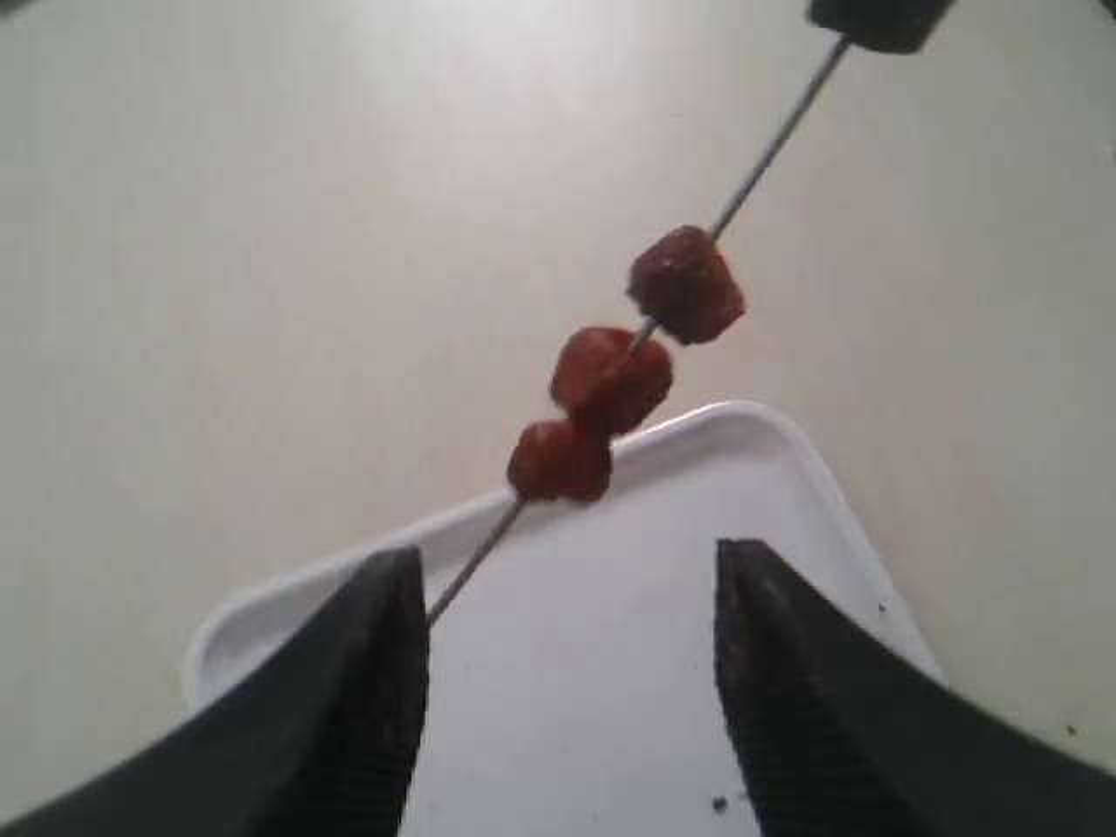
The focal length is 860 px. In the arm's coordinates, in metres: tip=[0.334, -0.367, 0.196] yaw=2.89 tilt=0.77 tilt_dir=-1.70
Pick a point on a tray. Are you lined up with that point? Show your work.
Tray: pixel (576, 722)
Going straight down, the gripper lands at: (625, 696)
Error right in the image ≈ -0.018 m
Error up in the image ≈ -0.009 m
Image right, in the arm's axes = (cos(yaw), sin(yaw)) = (cos(2.89), sin(2.89)) = (-0.969, 0.249)
Image up, in the arm's axes = (-sin(yaw), cos(yaw)) = (-0.249, -0.969)
Move = error right × image right + error up × image up = -0.018 × (-0.969, 0.249) + (-0.009) × (-0.249, -0.969) = (0.020, 0.004) m
New position = tip + move = (0.334, -0.367) + (0.020, 0.004) = (0.354, -0.363) m
Length of the move = √(0.020² + 0.004²) = 0.02040 m
Lined up (within 0.02 m)? 0.02040 ≥ 0.02, so no
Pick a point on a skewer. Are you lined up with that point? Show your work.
Skewer: pixel (485, 544)
Going straight down, the gripper lands at: (625, 696)
Error right in the image ≈ -0.053 m
Error up in the image ≈ 0.055 m
Image right, in the arm's axes = (cos(yaw), sin(yaw)) = (cos(2.89), sin(2.89)) = (-0.969, 0.249)
Image up, in the arm's axes = (-sin(yaw), cos(yaw)) = (-0.249, -0.969)
Move = error right × image right + error up × image up = -0.053 × (-0.969, 0.249) + 0.055 × (-0.249, -0.969) = (0.038, -0.066) m
New position = tip + move = (0.334, -0.367) + (0.038, -0.066) = (0.372, -0.433) m
Length of the move = √(0.038² + (-0.066)²) = 0.076 m
Lined up (within 0.02 m)? 0.076 ≥ 0.02, so no
